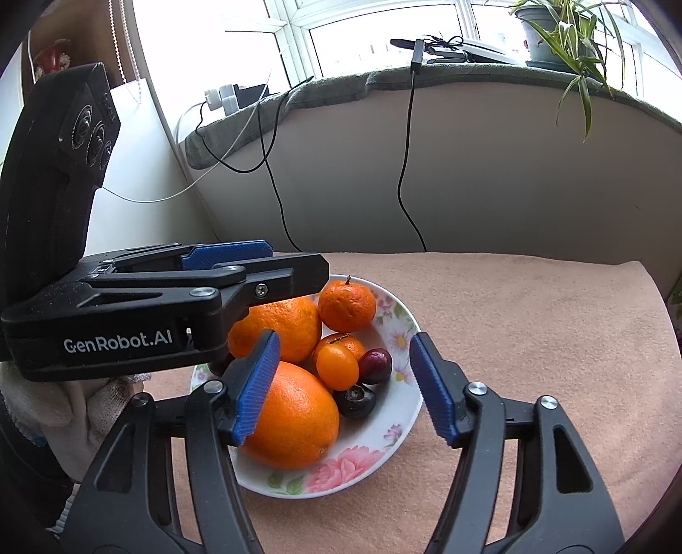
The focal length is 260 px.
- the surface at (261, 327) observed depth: 15.3 centimetres
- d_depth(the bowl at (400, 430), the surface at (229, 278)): 3.2 centimetres
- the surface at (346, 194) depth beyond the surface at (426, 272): 15.8 centimetres
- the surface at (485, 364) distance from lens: 16.0 centimetres
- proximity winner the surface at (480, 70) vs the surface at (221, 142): The surface at (480, 70)
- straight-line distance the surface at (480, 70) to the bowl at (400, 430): 37.1 centimetres
